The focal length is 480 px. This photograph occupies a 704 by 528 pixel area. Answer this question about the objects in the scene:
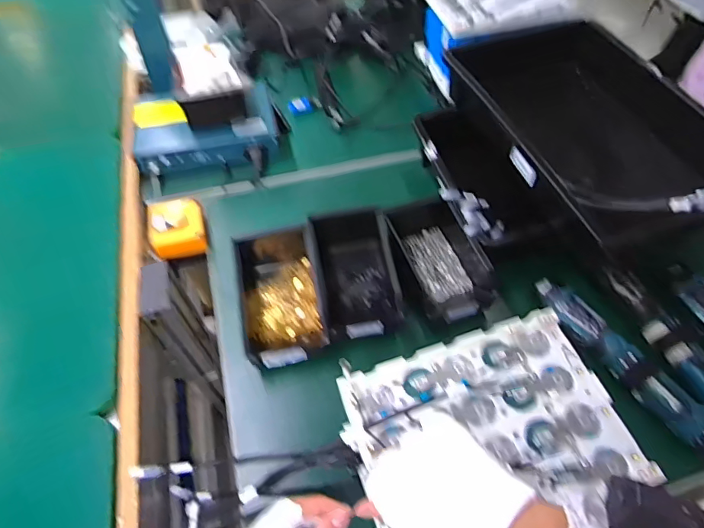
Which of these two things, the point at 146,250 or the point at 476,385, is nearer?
the point at 476,385

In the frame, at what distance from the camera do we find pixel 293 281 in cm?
69.8

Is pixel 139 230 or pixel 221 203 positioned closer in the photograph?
pixel 139 230

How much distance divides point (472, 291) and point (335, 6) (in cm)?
64.0

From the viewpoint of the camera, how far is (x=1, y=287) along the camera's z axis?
897 mm

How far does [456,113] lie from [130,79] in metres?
0.623

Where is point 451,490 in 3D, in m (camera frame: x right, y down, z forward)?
(0.072, 0.163, 0.343)

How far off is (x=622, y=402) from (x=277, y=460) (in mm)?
438

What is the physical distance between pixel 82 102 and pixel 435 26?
129.4cm

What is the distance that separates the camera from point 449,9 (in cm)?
85.1

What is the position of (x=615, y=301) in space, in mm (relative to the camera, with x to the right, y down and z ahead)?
(366, 52, 652)

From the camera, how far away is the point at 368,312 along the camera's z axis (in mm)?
668

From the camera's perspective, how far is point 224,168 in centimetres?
82.4

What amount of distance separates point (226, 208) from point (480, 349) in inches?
19.92

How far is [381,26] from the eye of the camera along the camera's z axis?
99.4cm

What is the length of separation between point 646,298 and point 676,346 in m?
0.079

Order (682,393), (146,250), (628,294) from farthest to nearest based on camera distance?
(146,250) → (628,294) → (682,393)

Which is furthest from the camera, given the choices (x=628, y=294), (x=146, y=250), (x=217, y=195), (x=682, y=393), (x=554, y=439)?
(x=217, y=195)

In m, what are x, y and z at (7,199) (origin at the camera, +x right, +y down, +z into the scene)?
(-0.619, -0.116, 0.899)

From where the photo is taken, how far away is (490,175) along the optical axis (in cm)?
71.5

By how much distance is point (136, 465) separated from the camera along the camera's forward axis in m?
0.527

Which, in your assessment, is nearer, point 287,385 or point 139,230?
point 287,385

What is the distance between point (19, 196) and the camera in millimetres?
910
